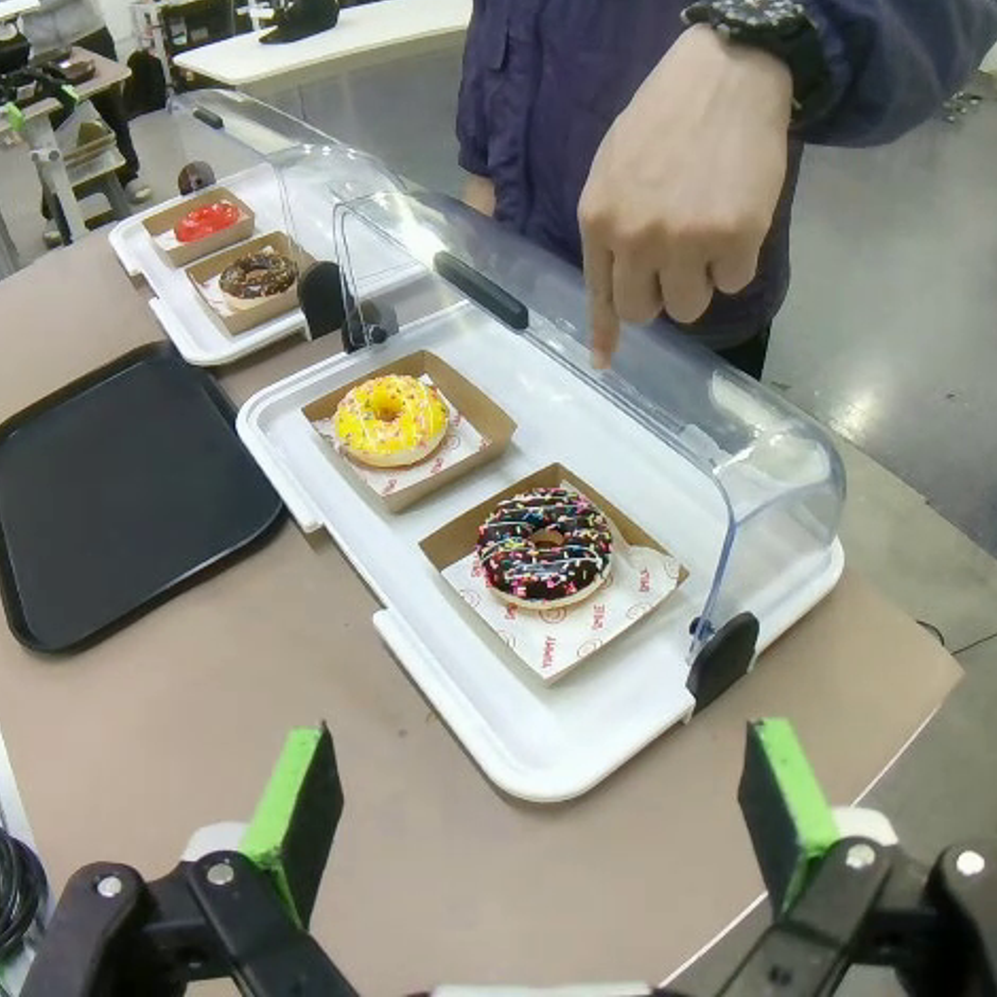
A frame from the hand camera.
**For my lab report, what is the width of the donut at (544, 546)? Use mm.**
91 mm

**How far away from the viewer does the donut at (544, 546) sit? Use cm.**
52.0 cm

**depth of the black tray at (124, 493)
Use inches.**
24.7 in

